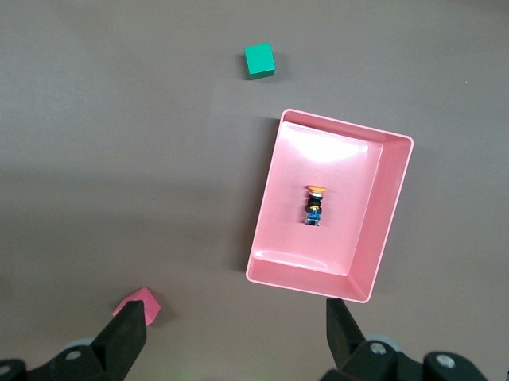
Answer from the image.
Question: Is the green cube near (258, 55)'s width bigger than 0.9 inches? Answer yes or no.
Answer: Yes

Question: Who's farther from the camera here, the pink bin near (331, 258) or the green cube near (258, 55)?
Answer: The pink bin sits farther back.

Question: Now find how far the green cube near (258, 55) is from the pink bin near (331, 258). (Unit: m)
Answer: About 0.442 metres apart.

